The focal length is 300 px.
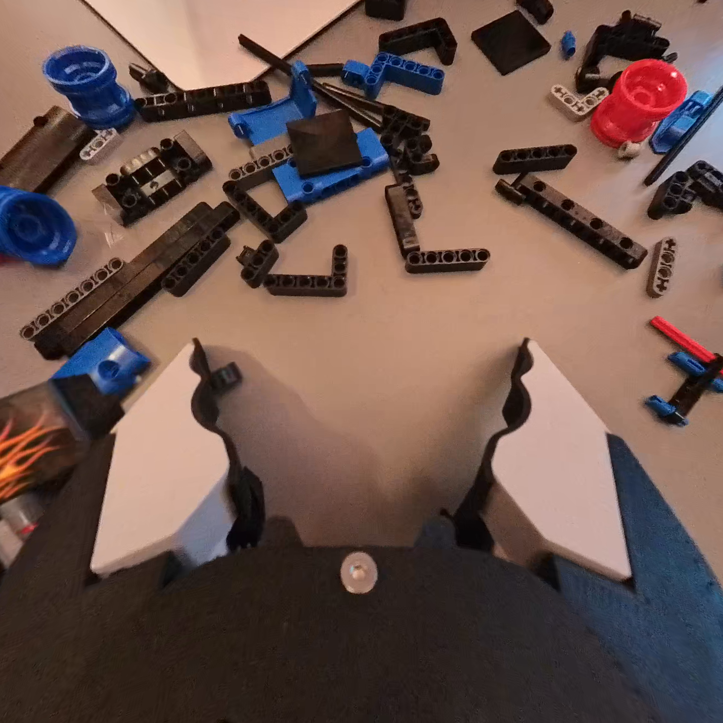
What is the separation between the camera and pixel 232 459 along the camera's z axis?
7.3 cm

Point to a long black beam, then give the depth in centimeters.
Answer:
(571, 219), 14.6 centimeters

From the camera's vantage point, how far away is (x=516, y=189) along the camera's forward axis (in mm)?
150

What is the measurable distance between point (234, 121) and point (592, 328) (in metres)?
0.201

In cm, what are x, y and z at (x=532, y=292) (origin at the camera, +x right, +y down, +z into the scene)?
(8.2, -3.3, 14.6)

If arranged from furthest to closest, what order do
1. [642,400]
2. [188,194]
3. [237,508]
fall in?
[188,194]
[642,400]
[237,508]

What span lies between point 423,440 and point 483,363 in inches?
1.77

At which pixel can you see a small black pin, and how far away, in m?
(224, 377), 0.135 m

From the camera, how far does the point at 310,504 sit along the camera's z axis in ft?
0.424

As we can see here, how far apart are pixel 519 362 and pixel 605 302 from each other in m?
0.070

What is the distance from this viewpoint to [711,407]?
0.134m

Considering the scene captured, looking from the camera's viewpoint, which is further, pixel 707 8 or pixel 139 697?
pixel 707 8

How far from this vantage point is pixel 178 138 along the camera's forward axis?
0.511 ft

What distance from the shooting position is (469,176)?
15.9 centimetres

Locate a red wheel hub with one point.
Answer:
(638, 106)

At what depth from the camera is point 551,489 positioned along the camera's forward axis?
66 mm

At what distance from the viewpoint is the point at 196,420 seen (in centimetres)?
8.3

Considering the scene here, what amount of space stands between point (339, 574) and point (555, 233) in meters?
0.174

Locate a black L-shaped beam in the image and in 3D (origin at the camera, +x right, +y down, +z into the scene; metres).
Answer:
[309,275], at (-0.024, -0.040, 0.141)

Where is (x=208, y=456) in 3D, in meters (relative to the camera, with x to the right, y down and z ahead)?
(-0.037, 0.023, 0.073)

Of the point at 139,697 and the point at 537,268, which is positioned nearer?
the point at 139,697
